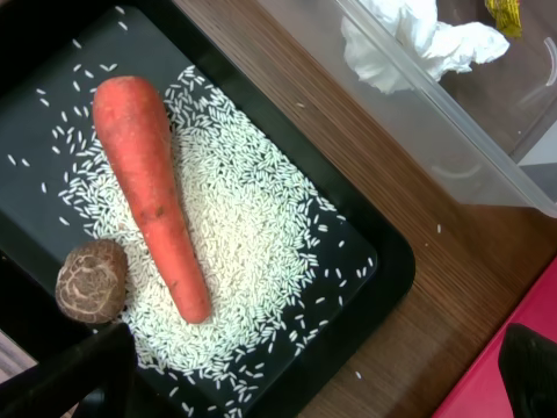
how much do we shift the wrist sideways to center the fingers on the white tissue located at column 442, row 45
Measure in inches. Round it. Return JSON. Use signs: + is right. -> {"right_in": 3}
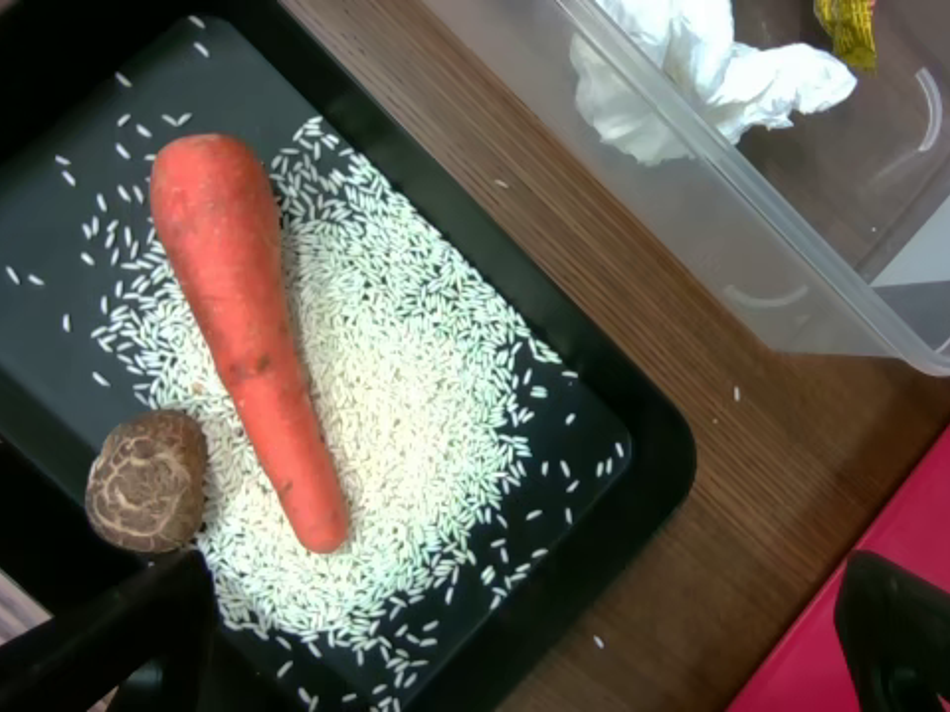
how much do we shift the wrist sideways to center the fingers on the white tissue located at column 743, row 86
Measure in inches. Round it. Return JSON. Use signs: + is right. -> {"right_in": 3}
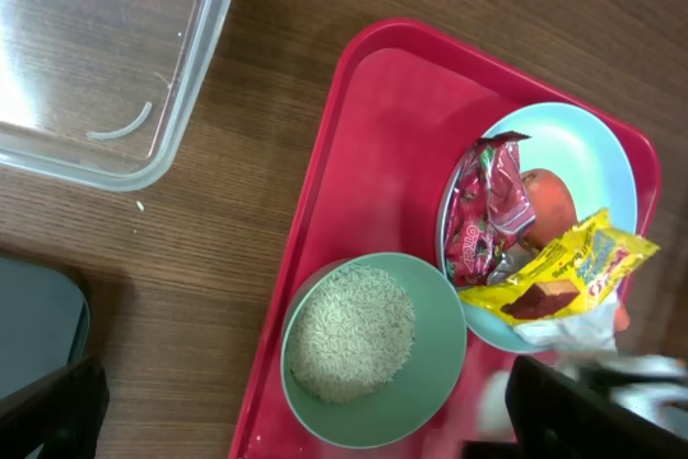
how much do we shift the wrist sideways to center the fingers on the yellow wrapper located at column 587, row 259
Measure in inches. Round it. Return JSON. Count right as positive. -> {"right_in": 7}
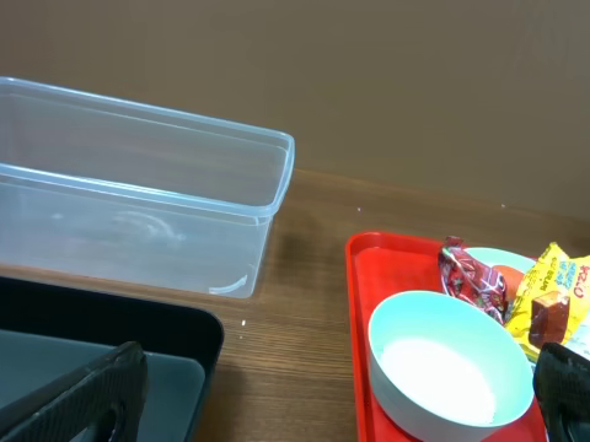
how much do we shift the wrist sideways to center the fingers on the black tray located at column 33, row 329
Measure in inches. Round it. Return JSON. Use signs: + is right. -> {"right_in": -8}
